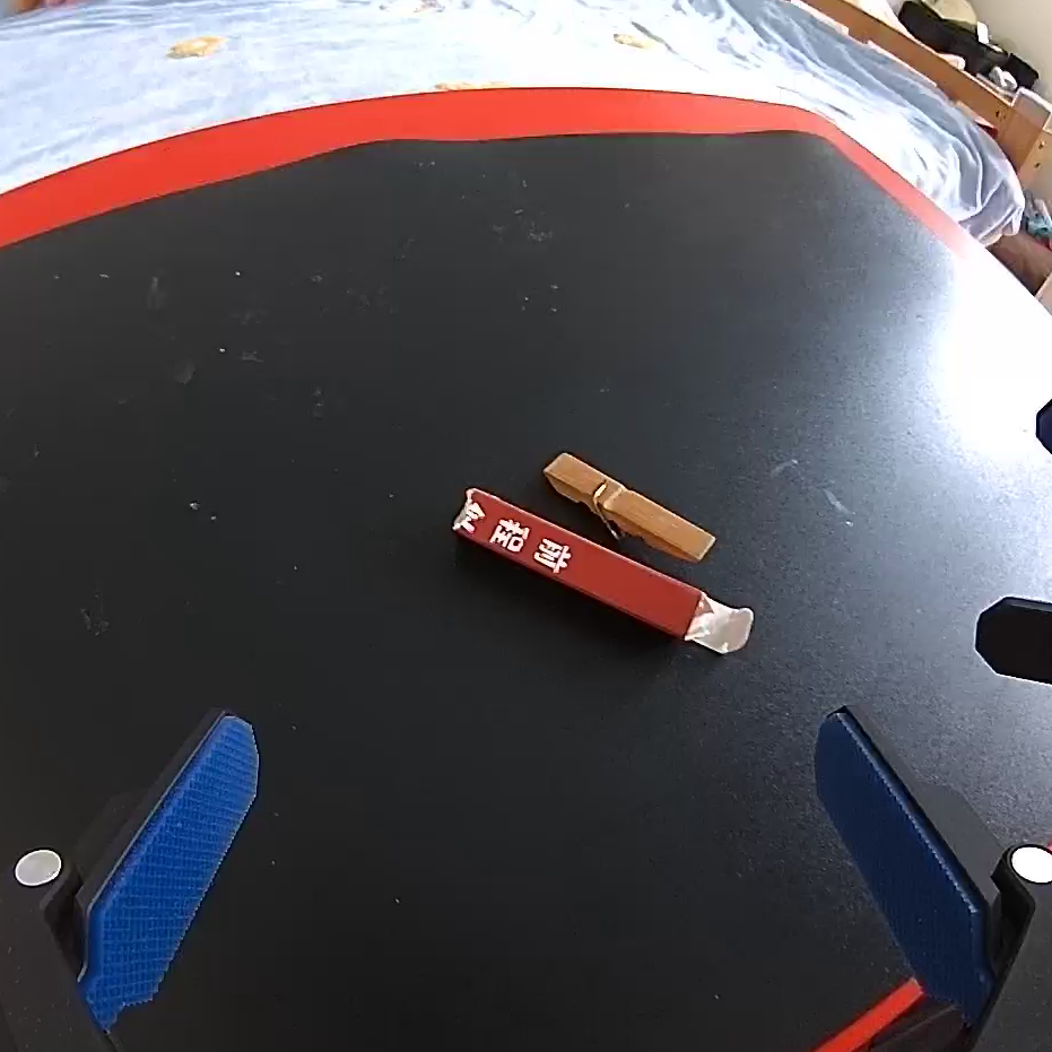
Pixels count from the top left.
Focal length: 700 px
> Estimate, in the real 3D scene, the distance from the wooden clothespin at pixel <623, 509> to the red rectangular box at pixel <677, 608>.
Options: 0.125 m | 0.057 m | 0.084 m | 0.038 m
0.038 m
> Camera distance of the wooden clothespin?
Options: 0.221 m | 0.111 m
0.221 m
